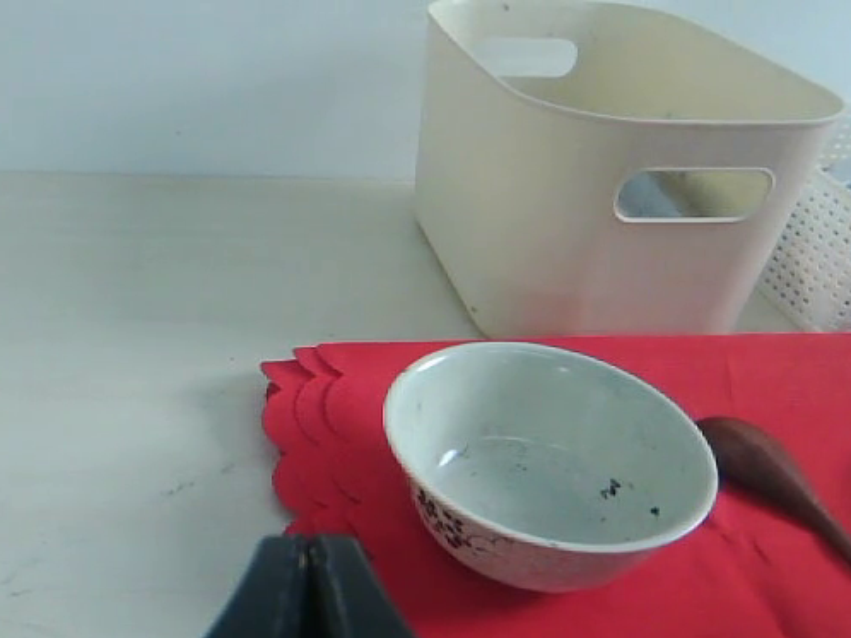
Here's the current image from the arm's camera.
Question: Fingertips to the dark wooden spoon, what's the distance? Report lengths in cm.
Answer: About 30.7 cm from the dark wooden spoon.

